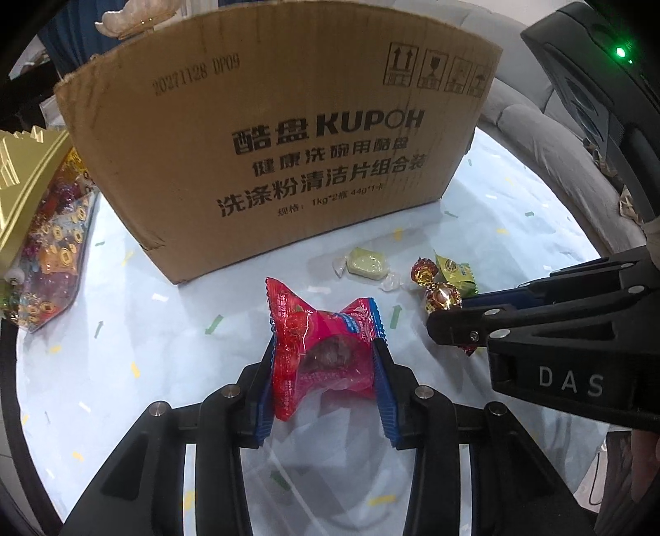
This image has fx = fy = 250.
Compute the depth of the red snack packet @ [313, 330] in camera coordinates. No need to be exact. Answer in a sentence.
Relative to the camera, the red snack packet @ [313, 330] sits at a depth of 94 millimetres.
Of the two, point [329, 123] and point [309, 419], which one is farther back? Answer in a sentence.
Of point [329, 123] and point [309, 419], the one sitting further away is point [309, 419].
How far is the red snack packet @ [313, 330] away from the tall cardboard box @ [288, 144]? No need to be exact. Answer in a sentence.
A string stretched from the red snack packet @ [313, 330] to the tall cardboard box @ [288, 144] would measure 83 millimetres.
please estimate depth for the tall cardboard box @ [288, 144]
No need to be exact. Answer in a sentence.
The photo places the tall cardboard box @ [288, 144] at a depth of 104 millimetres.
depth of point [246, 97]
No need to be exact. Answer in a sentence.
The range from the camera to point [246, 97] is 75 millimetres.
